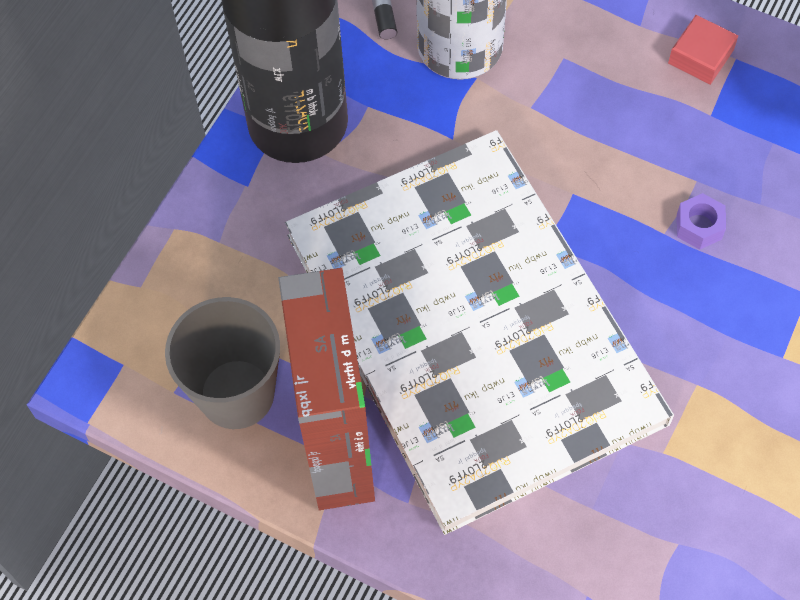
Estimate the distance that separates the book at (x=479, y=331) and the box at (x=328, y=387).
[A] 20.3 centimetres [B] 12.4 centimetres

A

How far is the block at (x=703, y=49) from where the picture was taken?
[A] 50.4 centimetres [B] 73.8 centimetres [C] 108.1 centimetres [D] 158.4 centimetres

C

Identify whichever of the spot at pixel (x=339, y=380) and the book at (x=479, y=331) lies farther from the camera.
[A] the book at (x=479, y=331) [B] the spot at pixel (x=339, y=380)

A

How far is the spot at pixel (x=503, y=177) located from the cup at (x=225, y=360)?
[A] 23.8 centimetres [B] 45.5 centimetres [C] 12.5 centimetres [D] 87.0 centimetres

A

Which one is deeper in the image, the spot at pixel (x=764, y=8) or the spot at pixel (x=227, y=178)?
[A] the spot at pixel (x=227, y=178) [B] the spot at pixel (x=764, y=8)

B

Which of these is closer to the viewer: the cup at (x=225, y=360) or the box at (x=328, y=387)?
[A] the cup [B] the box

B

